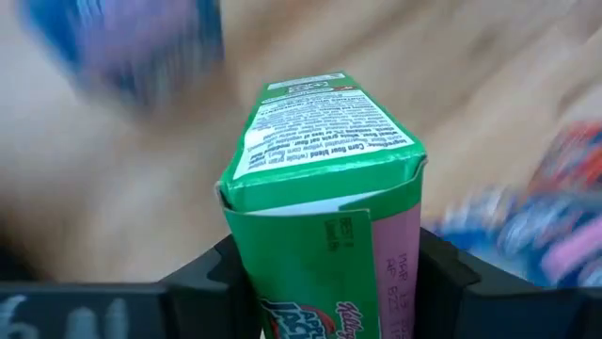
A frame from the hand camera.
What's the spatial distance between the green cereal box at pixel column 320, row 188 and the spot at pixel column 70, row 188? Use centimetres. 24.6 centimetres
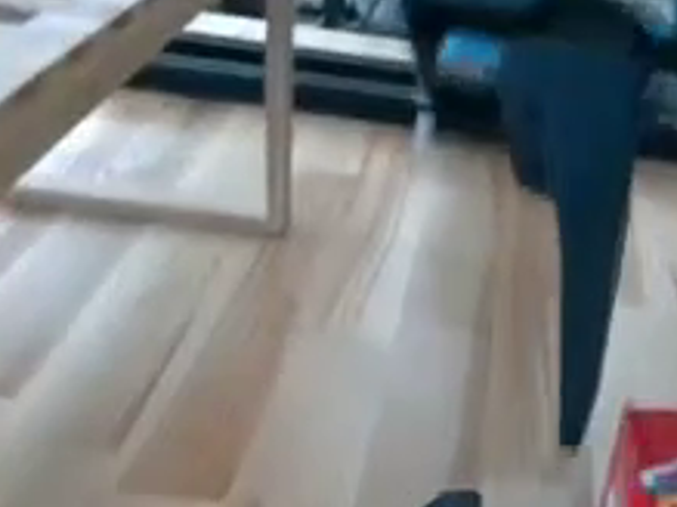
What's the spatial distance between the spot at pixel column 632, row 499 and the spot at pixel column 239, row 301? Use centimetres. 31.2 centimetres
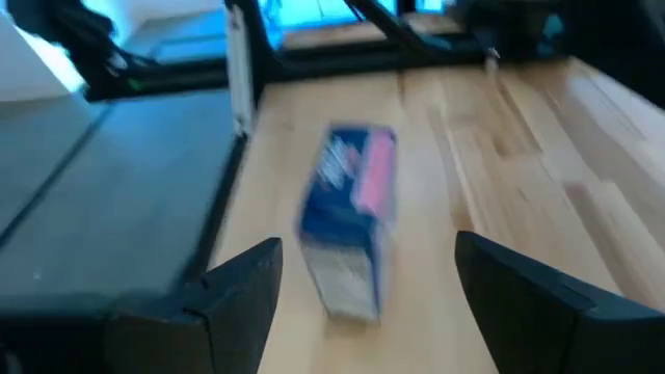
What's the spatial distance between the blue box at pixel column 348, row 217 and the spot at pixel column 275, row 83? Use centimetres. 37.6 centimetres
